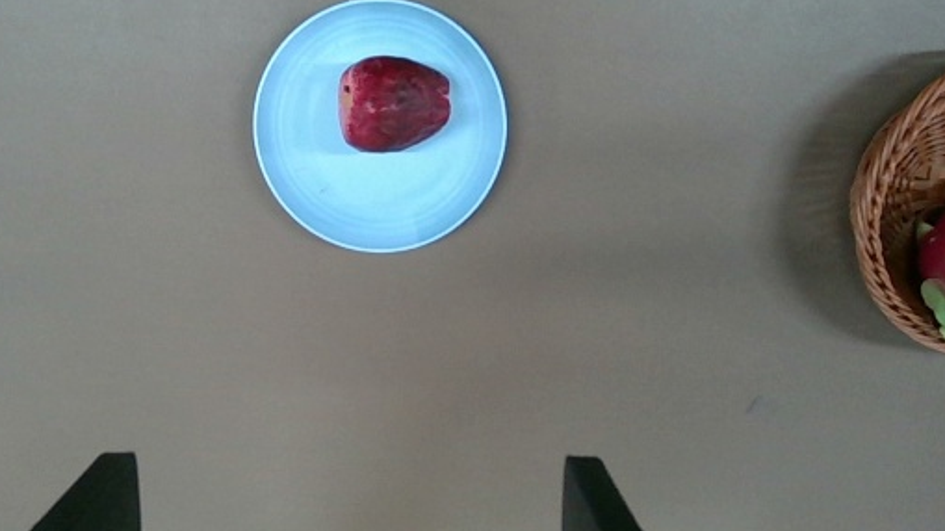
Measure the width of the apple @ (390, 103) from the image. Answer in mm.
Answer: Roughly 82 millimeters.
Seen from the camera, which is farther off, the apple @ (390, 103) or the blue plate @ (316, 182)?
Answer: The blue plate is deeper.
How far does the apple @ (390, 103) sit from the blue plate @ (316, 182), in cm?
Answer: Roughly 11.7 centimeters.
